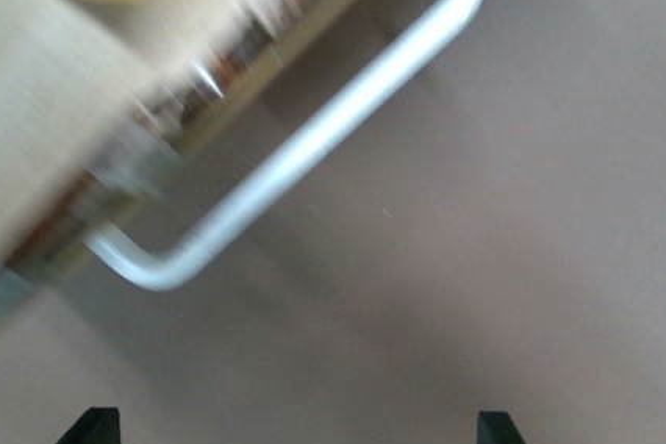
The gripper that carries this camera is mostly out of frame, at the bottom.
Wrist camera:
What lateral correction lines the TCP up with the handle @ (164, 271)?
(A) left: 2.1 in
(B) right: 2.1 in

A

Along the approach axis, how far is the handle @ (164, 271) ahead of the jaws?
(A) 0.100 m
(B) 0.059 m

B

